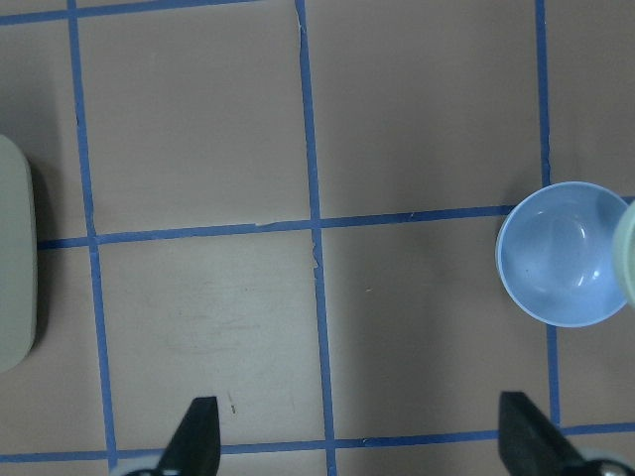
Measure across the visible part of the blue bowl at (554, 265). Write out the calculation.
Real span ~ 13.2 cm
Opposite edges: (560, 325), (562, 183)
Span in the image = sqrt((562 - 560)**2 + (325 - 183)**2) = 142 px
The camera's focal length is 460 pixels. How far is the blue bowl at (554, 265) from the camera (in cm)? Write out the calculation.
Distance = focal length * real span / span in the image = 460 * 13.2 / 142 = 42.8 cm
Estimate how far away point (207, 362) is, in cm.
49.6
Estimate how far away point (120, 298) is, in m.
0.496
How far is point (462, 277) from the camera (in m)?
0.483
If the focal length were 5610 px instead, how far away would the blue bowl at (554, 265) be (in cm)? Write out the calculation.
Distance = focal length * real span / span in the image = 5610 * 13.2 / 142 = 521.5 cm
